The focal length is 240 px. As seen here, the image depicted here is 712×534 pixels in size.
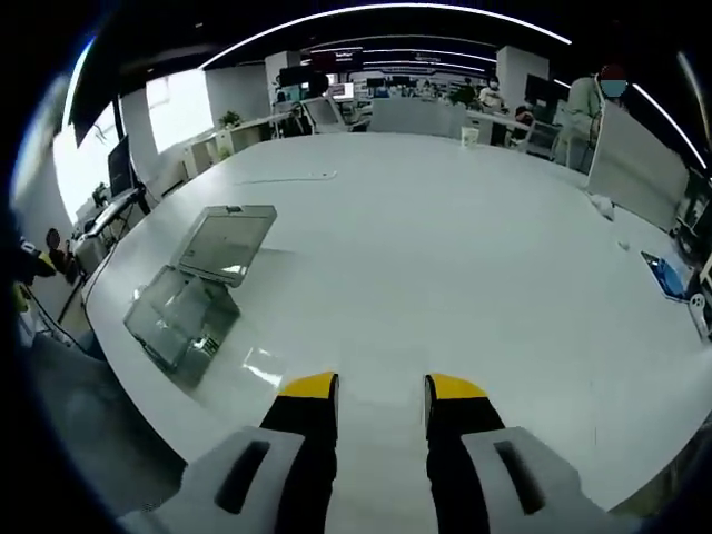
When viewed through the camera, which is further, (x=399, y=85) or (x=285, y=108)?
(x=399, y=85)

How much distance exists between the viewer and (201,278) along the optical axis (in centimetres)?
22.3

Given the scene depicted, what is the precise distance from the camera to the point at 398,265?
296mm

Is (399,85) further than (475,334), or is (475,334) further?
(399,85)

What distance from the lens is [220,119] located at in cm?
299.1

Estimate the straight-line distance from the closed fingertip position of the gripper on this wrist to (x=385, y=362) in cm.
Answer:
7.9

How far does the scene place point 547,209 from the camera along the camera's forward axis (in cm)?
41.7

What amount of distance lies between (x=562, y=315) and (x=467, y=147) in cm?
78.6

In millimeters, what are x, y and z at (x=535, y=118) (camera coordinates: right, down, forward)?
(2223, -2096, 2130)

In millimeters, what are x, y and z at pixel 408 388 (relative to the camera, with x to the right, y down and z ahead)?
(30, 101, 181)

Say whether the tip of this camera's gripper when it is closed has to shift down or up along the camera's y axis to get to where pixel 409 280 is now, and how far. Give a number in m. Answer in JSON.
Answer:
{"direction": "up", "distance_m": 0.043}

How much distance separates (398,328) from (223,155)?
14.539 feet

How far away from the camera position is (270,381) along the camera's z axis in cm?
18.6

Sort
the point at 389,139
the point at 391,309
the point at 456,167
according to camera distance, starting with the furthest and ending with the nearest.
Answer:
the point at 389,139
the point at 456,167
the point at 391,309

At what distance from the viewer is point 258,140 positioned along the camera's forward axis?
3479 mm

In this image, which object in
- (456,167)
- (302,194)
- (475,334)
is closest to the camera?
(475,334)

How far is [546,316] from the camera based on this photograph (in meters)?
0.221

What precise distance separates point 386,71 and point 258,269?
6471 millimetres

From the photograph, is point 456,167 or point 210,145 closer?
point 456,167

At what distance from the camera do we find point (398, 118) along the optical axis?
93.1 centimetres

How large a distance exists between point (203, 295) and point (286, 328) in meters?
0.120

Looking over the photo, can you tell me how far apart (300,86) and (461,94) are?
257.6 centimetres

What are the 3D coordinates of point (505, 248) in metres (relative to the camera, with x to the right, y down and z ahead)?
(0.199, -0.033, 0.314)

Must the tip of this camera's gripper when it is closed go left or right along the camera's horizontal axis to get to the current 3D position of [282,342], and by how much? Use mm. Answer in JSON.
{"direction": "left", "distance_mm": 105}

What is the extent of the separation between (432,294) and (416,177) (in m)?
0.357

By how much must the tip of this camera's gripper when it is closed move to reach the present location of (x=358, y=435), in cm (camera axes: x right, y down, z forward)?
(-2.3, 7.6, 2.5)

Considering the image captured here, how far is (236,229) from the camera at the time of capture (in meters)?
0.275
